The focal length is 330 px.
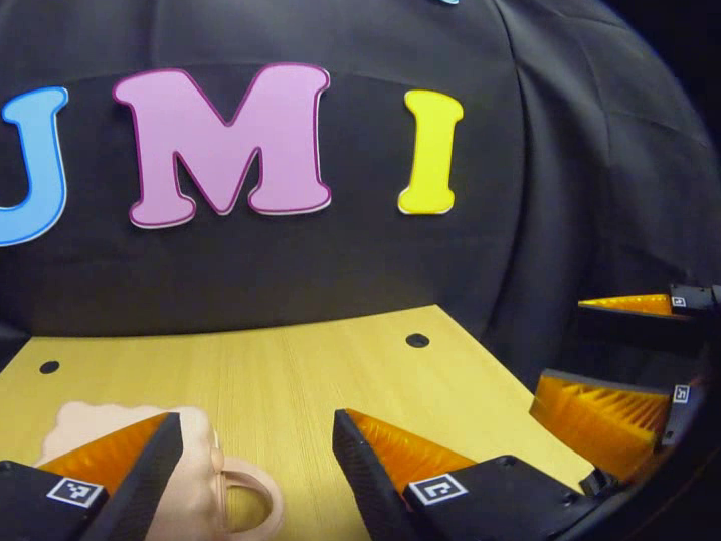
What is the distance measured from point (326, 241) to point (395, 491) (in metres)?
0.508

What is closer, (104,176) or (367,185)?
(104,176)

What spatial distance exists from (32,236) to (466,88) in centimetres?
85.2

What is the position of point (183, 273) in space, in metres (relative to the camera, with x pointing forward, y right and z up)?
(0.504, -0.309, -0.006)

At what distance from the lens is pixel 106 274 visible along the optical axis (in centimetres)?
45.0

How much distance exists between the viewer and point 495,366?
585 millimetres

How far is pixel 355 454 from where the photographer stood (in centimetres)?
11.2

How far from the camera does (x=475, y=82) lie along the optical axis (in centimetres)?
49.2

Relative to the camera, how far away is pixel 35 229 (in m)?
0.336

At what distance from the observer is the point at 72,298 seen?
1.469 ft

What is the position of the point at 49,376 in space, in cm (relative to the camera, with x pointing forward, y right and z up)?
(39.1, -60.6, -26.5)

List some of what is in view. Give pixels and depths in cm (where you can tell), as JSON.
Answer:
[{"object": "small pale pink suitcase", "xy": [191, 513]}, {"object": "wooden table", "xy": [318, 384], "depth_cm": 53.1}]

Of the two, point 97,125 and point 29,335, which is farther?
point 29,335

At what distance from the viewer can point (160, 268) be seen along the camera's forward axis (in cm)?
48.4

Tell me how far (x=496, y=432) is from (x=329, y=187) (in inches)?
20.82

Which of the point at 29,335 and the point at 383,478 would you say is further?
the point at 29,335

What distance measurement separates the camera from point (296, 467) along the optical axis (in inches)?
14.51

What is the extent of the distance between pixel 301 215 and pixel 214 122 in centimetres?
21.8
